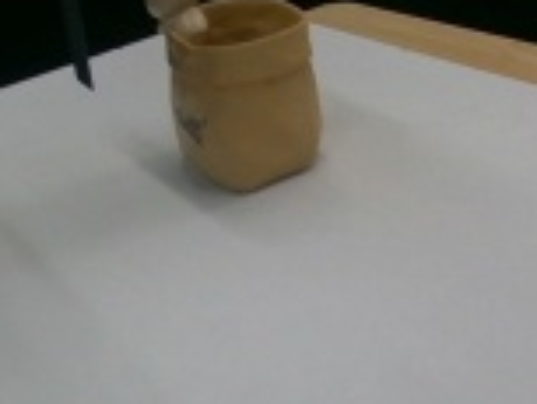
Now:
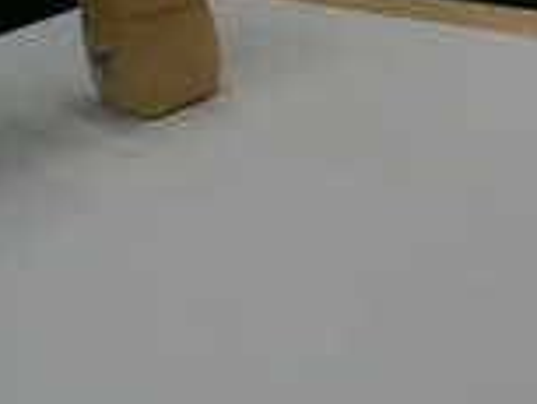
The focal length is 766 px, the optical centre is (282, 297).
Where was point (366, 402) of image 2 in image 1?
out of view
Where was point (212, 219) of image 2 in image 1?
[316, 343]
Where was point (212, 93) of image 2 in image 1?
[309, 164]
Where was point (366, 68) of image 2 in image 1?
[482, 146]
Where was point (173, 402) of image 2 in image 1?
out of view
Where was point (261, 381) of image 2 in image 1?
out of view
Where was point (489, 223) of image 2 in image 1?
out of view
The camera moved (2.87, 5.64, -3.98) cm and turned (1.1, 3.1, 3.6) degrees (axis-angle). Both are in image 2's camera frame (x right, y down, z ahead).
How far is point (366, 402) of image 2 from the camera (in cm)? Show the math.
Same point in image 1: out of view, so can't triangulate
Depth ≈ 22.7 cm
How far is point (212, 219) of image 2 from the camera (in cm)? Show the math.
Same point in image 1: (316, 343)
Lens distortion: small
With the camera's turn undone = (316, 343) rotated by (-1.1, -3.1, -3.6) degrees = (278, 357)
Shift in y = 357 - 219 = 138 px
Pixels from centre = 357 - 297 = 60 px
Depth = (focal length · move down - pixels from centre · move ahead) / shift = (766 · 5.64 - 60 · (-3.98)) / 138 = (4320.24 - (-238.8)) / 138 = 4559.04 / 138 = 33.0 cm
